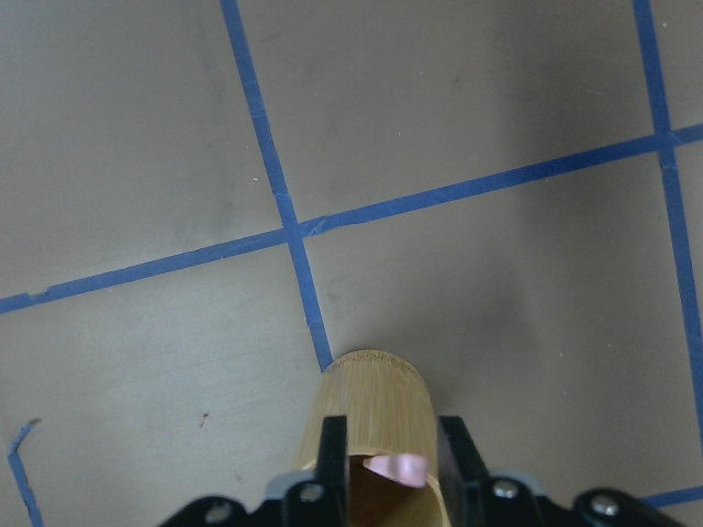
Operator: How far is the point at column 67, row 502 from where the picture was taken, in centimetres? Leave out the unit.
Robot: 38
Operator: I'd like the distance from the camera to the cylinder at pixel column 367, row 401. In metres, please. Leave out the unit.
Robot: 0.26
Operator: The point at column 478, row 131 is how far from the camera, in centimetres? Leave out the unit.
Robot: 32
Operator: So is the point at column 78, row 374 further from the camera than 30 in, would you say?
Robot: no
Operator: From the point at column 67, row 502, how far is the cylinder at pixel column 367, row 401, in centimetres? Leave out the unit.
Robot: 27
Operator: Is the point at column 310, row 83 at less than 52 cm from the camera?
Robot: yes
